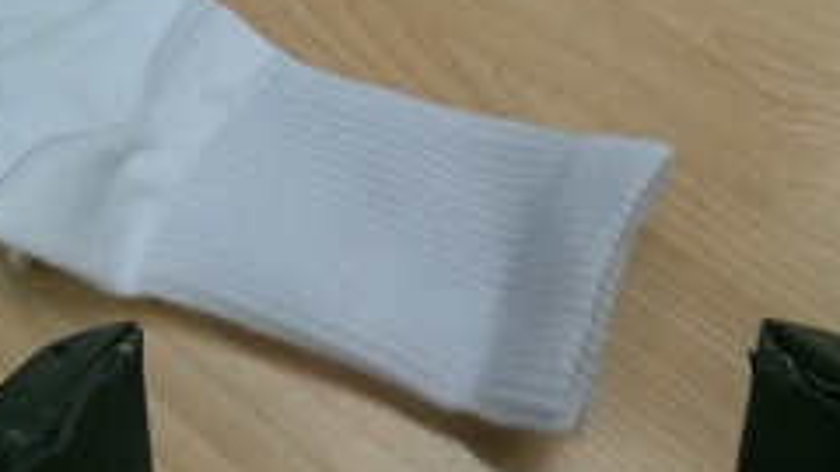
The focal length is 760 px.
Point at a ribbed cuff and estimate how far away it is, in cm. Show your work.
Pixel: (516, 267)
Opposite edges: (201, 159), (613, 296)
Size in the image = √((613 - 201)² + (296 - 159)²) = 434 px
True size ≈ 9.9 cm
Distance from the camera = focal length × true size / size in the image = 760 × 9.9 / 434 = 17.3 cm
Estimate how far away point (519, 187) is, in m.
0.172
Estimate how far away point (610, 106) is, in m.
0.199
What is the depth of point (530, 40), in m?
0.210
